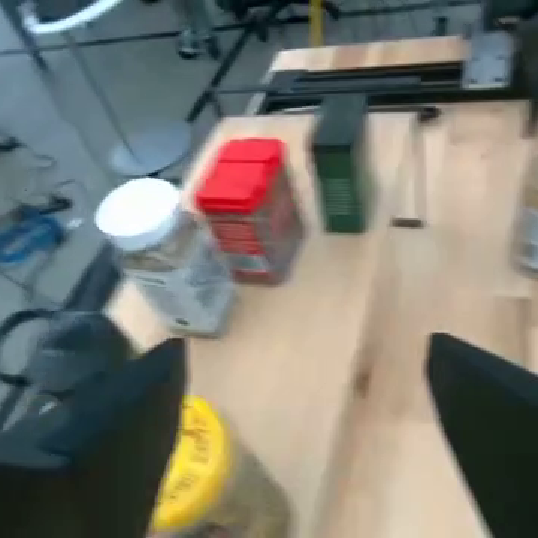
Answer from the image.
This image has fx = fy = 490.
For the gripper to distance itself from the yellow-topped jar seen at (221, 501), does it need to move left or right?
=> right
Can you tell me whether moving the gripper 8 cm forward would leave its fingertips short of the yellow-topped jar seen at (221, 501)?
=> no
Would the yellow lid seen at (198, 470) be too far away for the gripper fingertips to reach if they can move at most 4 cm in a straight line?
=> yes
